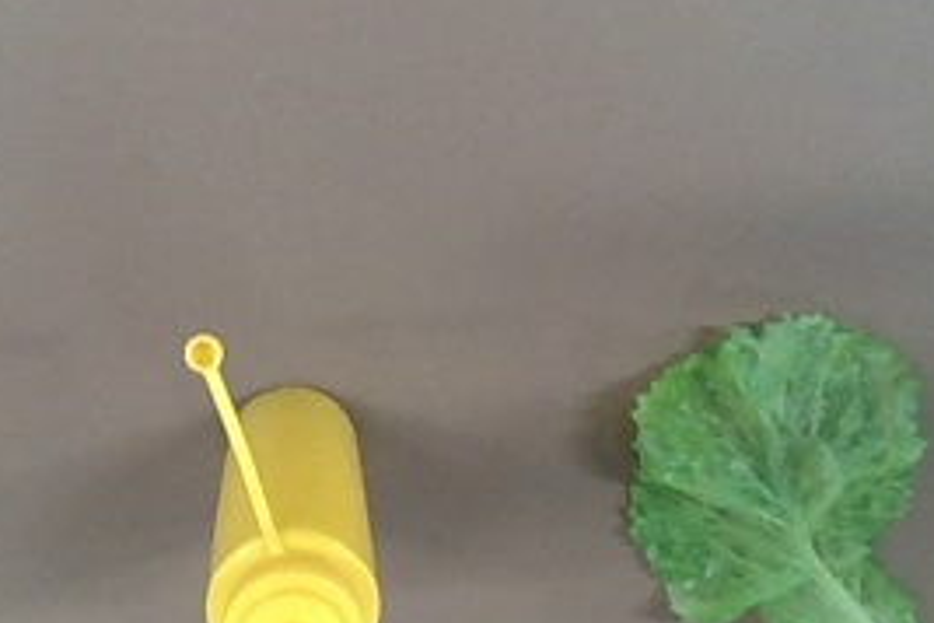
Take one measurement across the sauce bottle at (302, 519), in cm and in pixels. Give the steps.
Actual size ≈ 4.5 cm
Endpoints: (216, 525), (369, 515)
Size in pixels = √((369 - 216)² + (525 - 515)²) = 153 px
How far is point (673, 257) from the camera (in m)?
0.496
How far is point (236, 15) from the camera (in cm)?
47.3
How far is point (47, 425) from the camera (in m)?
0.502
